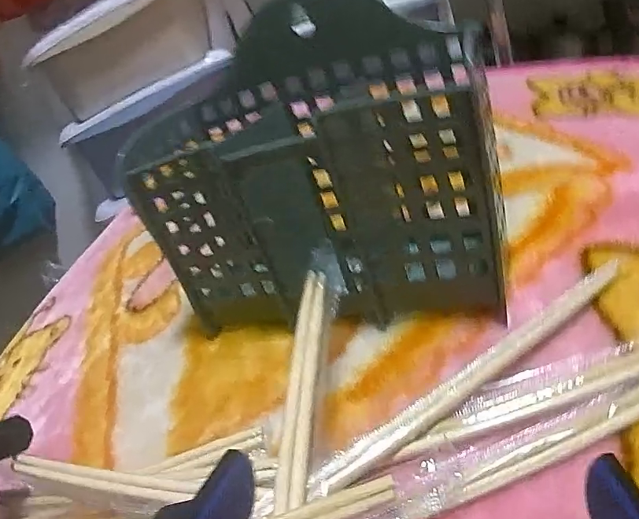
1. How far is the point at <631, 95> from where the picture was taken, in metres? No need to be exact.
Approximately 0.39 metres.
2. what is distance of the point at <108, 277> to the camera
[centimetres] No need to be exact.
It's about 43 centimetres away.
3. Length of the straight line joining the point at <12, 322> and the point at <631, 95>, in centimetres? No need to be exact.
I'd say 142 centimetres.
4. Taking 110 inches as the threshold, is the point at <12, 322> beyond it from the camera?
no
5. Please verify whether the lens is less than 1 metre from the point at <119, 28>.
yes
